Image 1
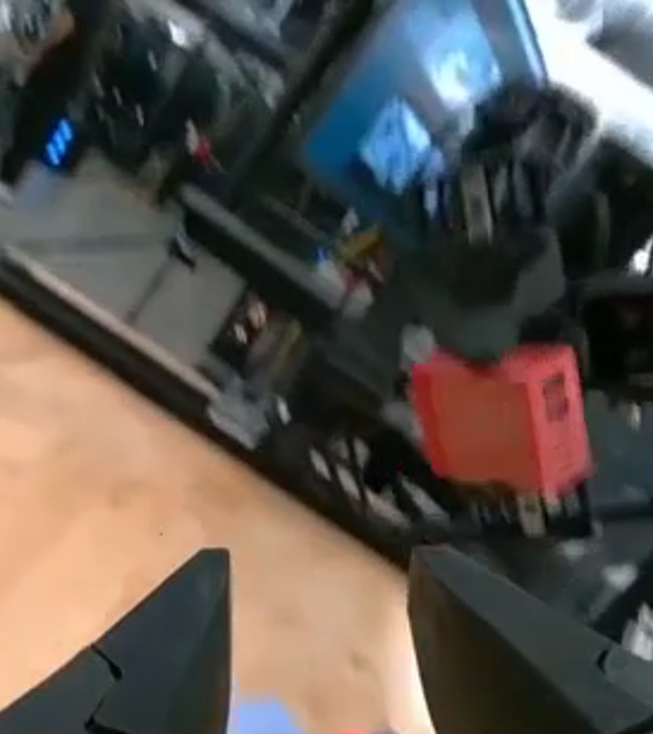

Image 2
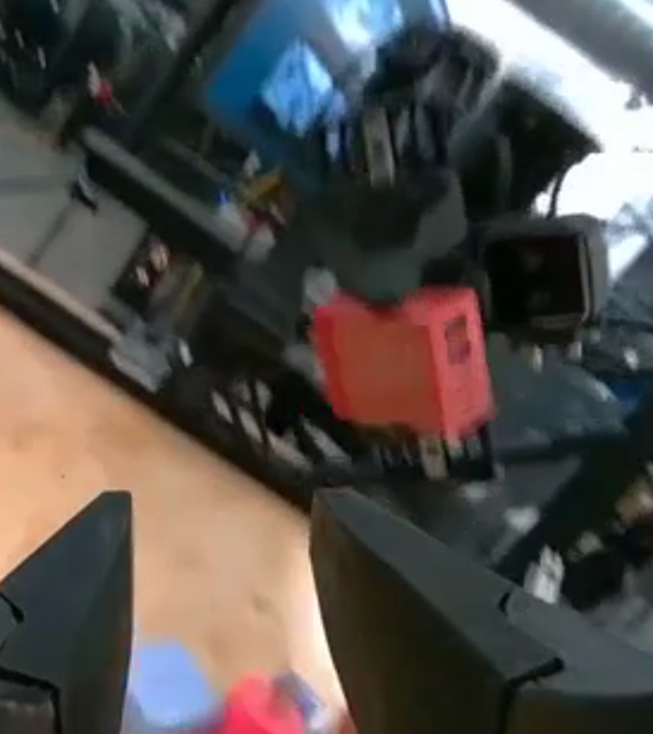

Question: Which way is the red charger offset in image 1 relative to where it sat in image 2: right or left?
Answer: Right

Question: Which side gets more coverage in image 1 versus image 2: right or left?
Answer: Left

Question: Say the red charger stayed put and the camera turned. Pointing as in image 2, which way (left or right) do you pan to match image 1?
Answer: Left

